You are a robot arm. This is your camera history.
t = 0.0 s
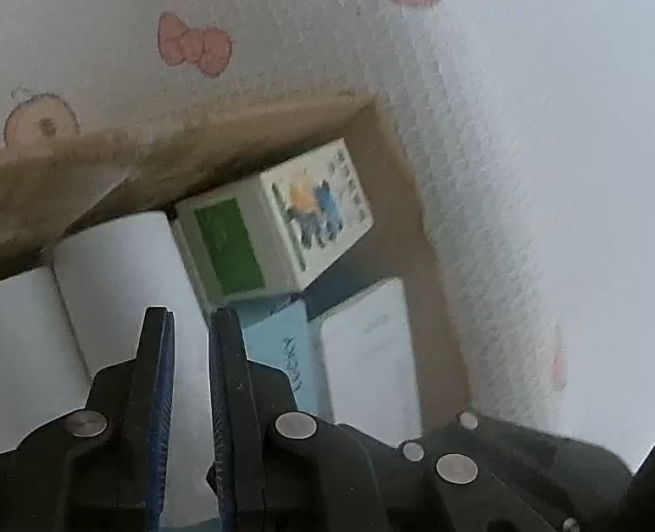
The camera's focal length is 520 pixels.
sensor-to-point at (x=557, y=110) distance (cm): 33.2
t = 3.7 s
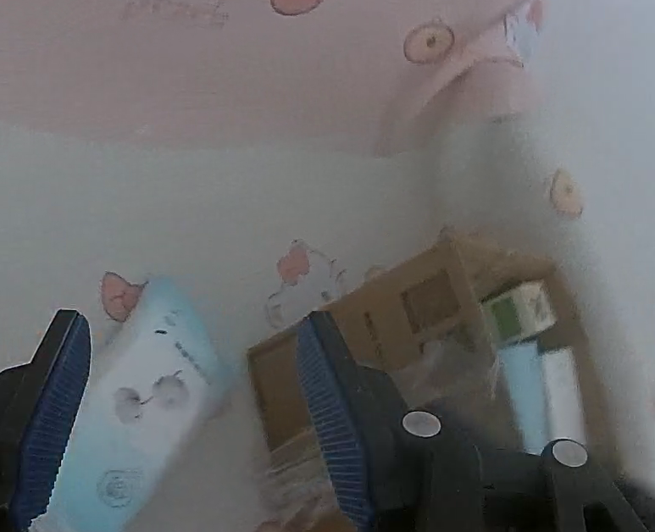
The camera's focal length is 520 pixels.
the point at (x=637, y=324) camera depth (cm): 58.3
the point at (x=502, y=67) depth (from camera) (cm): 60.8
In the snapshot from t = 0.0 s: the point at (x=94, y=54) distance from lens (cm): 29.2
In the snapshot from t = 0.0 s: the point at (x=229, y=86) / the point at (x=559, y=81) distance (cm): 23.1
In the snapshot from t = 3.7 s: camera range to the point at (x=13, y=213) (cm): 29.3
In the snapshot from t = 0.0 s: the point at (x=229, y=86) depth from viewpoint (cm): 28.4
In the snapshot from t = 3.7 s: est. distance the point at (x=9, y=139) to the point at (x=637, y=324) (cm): 70.4
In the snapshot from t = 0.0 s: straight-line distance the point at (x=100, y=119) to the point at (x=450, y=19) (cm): 22.4
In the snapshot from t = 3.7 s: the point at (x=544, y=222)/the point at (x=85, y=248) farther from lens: point at (x=544, y=222)
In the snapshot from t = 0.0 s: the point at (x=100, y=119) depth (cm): 30.1
